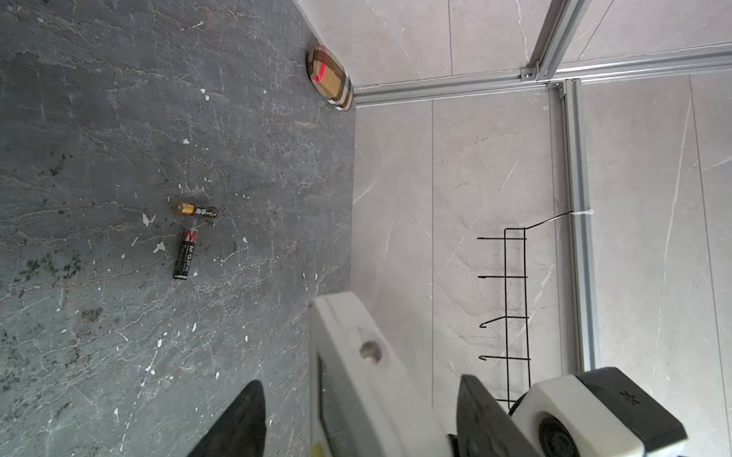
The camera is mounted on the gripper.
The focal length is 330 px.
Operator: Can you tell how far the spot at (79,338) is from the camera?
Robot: I'd estimate 8 inches.
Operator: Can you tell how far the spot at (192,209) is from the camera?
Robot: I'd estimate 11 inches.
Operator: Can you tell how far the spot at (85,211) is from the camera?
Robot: I'd estimate 8 inches.
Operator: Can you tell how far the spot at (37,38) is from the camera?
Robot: I'd estimate 7 inches.
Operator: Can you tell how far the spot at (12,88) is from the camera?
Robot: I'd estimate 7 inches.
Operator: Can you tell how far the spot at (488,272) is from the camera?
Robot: I'd estimate 29 inches.
